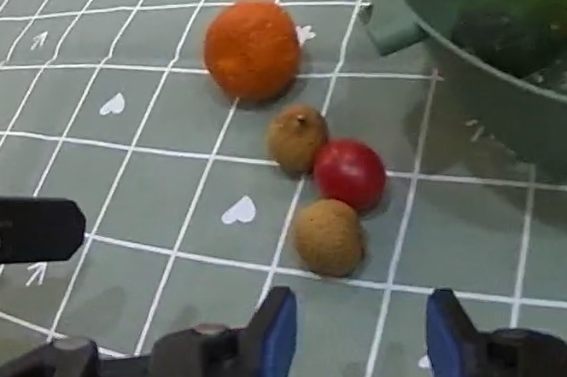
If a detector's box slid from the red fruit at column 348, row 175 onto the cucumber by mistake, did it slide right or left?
right
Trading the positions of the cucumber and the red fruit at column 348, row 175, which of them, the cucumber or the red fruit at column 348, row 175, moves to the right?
the red fruit
